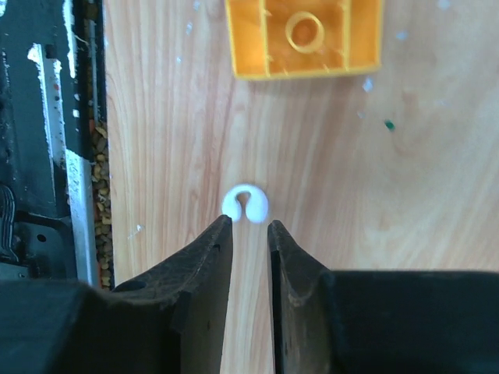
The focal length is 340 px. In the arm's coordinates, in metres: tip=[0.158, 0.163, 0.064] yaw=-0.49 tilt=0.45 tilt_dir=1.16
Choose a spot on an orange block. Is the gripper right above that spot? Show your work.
Orange block: at (298, 38)
Where the gripper would land: (256, 179)
Gap right in the image ≈ 0.020 m
Gap up in the image ≈ 0.077 m
Image right, in the arm's axes = (cos(yaw), sin(yaw)) = (cos(-0.49), sin(-0.49)) = (0.882, -0.471)
Image up, in the arm's axes = (-sin(yaw), cos(yaw)) = (0.471, 0.882)
Move = gap right * image right + gap up * image up = 0.020 * (0.882, -0.471) + 0.077 * (0.471, 0.882) = (0.054, 0.058) m
Target = tip + move = (0.158, 0.163) + (0.054, 0.058) = (0.212, 0.221) m
Distance to move = sqrt(0.054^2 + 0.058^2) = 0.079 m
Lined up (within 0.02 m)? 0.079 >= 0.02, so no
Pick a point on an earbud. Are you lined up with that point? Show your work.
Earbud: at (256, 208)
Where the gripper would land: (256, 179)
Gap right in the image ≈ 0.000 m
Gap up in the image ≈ -0.018 m
Image right, in the arm's axes = (cos(yaw), sin(yaw)) = (cos(-0.49), sin(-0.49)) = (0.882, -0.471)
Image up, in the arm's axes = (-sin(yaw), cos(yaw)) = (0.471, 0.882)
Move = gap right * image right + gap up * image up = 0.000 * (0.882, -0.471) + (-0.018) * (0.471, 0.882) = (-0.008, -0.016) m
Target = tip + move = (0.158, 0.163) + (-0.008, -0.016) = (0.150, 0.147) m
Distance to move = sqrt((-0.008)^2 + (-0.016)^2) = 0.018 m
Lined up (within 0.02 m)? 0.018 < 0.02, so yes
